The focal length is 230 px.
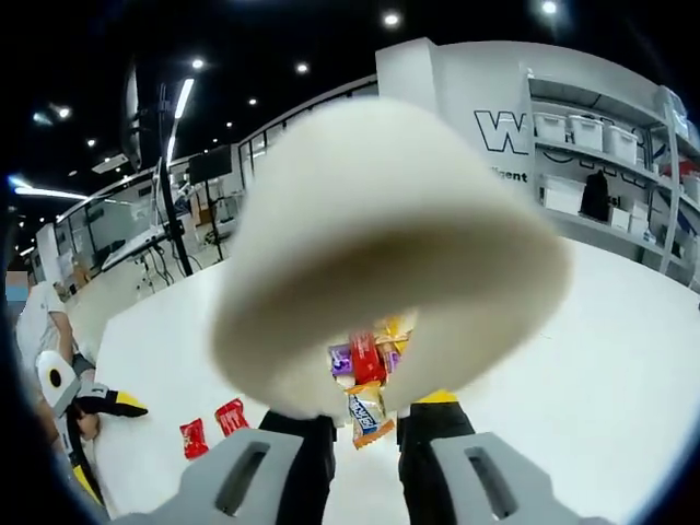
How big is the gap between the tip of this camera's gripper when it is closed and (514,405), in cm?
16.6

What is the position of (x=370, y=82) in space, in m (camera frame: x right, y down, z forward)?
(0.127, -2.867, 2.603)

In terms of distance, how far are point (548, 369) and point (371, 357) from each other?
0.717 feet

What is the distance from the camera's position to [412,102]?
189.6 cm

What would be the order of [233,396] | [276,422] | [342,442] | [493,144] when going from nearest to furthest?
[276,422]
[342,442]
[233,396]
[493,144]

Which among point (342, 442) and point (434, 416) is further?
point (342, 442)

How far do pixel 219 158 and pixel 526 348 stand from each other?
2.857m

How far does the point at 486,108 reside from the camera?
65.83 inches

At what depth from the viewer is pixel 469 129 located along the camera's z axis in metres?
1.895

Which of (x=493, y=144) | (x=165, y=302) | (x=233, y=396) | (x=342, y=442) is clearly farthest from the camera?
(x=493, y=144)

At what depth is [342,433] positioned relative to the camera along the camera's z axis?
168 mm

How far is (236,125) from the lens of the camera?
374.7 cm

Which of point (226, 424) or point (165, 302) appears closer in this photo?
point (226, 424)

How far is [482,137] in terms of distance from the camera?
6.054ft

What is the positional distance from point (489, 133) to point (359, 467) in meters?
2.631

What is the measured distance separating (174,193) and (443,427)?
201.13 inches

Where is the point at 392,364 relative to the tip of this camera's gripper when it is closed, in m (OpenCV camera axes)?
(0.017, 0.031, 0.076)

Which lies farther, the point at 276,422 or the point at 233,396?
the point at 233,396

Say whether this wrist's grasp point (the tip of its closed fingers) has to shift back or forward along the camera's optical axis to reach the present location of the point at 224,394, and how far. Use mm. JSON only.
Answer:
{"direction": "forward", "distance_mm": 74}

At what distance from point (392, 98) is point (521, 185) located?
5.436 ft

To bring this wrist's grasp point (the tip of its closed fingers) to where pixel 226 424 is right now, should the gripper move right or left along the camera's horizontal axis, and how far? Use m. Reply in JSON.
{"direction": "left", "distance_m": 0.138}

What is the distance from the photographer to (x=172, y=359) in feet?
0.787

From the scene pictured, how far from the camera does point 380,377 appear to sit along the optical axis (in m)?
0.191

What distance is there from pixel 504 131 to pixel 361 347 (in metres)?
2.526

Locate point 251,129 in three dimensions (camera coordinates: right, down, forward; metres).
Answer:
(-2.592, -3.351, 4.182)

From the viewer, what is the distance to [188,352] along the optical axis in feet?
0.843

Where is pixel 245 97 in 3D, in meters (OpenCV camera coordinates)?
(-2.140, -3.221, 2.926)
